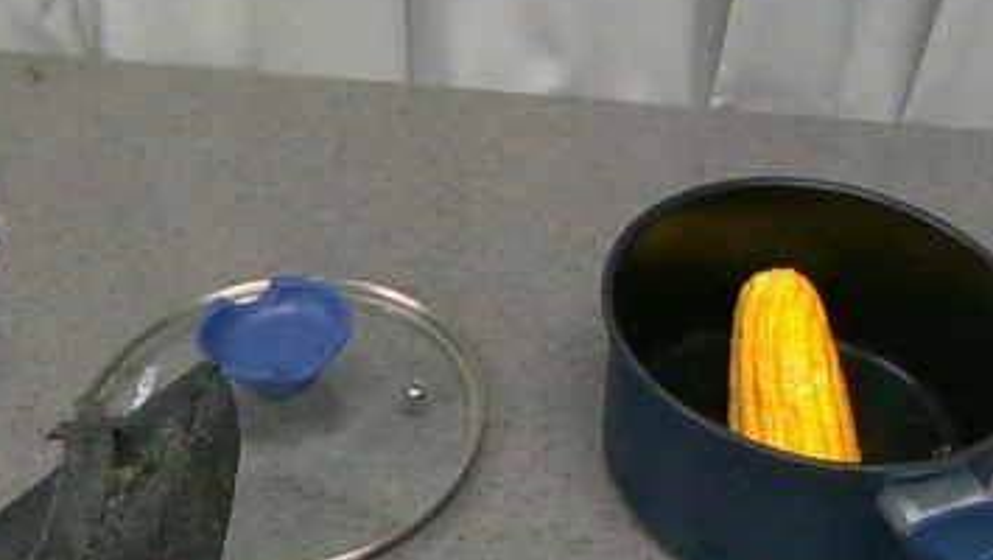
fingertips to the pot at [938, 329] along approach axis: 12.3 inches
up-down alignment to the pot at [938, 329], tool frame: down: 8.9 inches
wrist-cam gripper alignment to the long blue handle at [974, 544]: right: 4.2 inches and down: 7.6 inches
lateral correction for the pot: right
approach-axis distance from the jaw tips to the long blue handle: 6.4 inches
